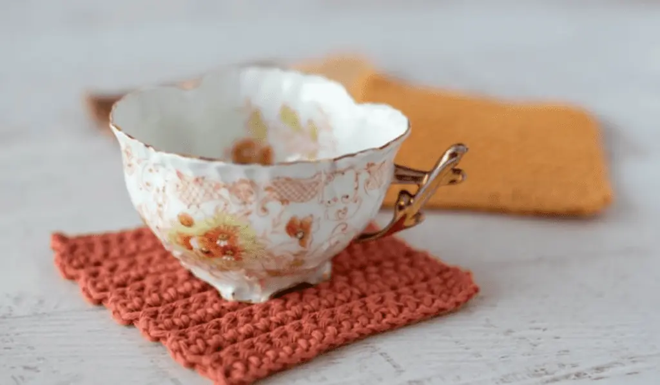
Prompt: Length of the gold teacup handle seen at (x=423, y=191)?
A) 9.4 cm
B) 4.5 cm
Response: B) 4.5 cm

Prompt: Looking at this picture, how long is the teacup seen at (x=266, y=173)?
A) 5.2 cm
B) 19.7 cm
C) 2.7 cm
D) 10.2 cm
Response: D) 10.2 cm

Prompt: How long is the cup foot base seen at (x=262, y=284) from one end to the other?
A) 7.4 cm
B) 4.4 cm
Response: B) 4.4 cm

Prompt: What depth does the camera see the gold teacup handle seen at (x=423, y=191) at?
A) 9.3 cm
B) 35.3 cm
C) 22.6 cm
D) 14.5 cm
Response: B) 35.3 cm

